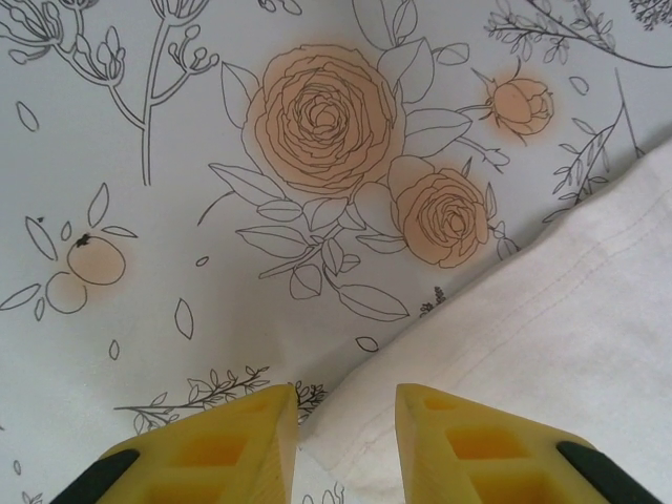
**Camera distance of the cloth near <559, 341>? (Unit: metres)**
0.121 m, roughly.

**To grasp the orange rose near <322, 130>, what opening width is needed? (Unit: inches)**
It's about 1.6 in across.

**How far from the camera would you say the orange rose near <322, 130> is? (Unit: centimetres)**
Its depth is about 10.5 cm.

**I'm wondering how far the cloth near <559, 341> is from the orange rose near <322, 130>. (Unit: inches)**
Roughly 3.6 in.

